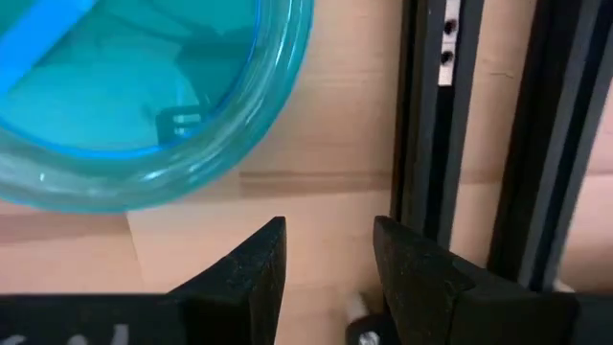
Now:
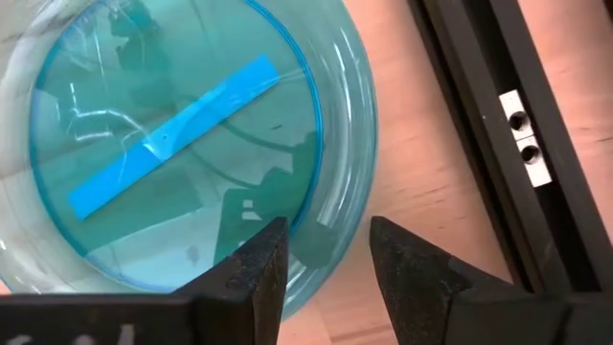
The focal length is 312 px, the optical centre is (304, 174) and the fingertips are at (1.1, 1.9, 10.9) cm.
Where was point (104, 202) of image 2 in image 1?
out of view
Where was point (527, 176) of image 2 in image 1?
[437, 76]
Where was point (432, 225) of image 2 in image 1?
[351, 102]
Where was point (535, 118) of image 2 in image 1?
[462, 30]
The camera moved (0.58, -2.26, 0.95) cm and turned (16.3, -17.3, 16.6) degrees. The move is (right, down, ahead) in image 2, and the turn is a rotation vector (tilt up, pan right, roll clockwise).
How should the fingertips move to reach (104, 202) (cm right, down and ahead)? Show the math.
Same point in image 1: out of view, so can't triangulate
Depth by eye ≈ 11.9 cm
Right of the camera = (x - centre x) · depth / focal length = (104 - 304) · 11.9 / 312 = -7.6 cm
Down from the camera = (y - centre y) · depth / focal length = (202 - 174) · 11.9 / 312 = 1.1 cm
Offset = (right, down, depth) - fingertips = (-7.6, 1.1, 11.9) - (1.1, 1.9, 10.9) = (-8.7, -0.8, 1.0) cm
Would the fingertips close on that exact spot? no
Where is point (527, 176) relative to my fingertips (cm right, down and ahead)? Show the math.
Same point in image 1: (437, 76)
Lens distortion: small
Corrected for the turn = (437, 76) rotated by (-16.3, 17.3, -16.6) degrees = (526, 107)
Parallax in y = 107 - 176 = -69 px
Pixels from centre = 107 - 174 = -67 px
Depth = (focal length · move down - pixels from centre · move ahead) / parallax = (312 · (-2.26) - (-67) · 0.95) / (-69) = (-705.12 - (-63.65)) / (-69) = -641.47 / (-69) = 9.3 cm
Right of the camera ≈ 6.8 cm
Down from the camera ≈ 0.1 cm
Offset = (right, down, depth) - fingertips = (6.8, 0.1, 9.3) - (1.1, 1.9, 10.9) = (5.7, -1.8, -1.6) cm
Would the fingertips close on that exact spot? no
